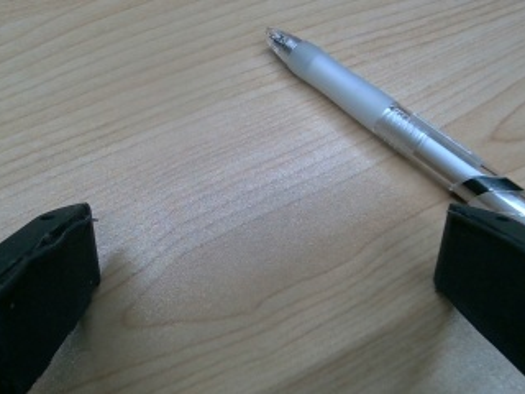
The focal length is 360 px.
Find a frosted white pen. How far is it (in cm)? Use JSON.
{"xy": [488, 192], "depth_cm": 10.1}
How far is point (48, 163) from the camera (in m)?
0.11
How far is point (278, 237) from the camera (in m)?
0.10
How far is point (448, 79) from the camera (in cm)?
13.2
